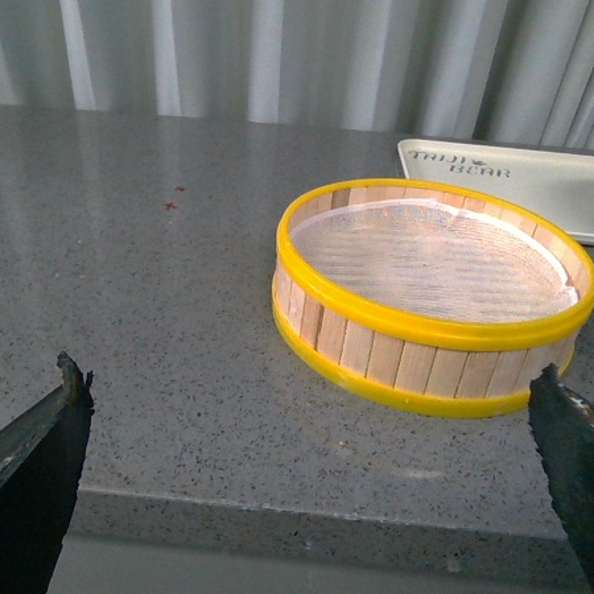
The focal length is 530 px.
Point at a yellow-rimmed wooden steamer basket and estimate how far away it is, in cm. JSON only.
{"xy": [419, 362], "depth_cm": 30.3}
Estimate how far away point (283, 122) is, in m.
0.839
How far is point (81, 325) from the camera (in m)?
0.379
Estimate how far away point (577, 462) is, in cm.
8.5
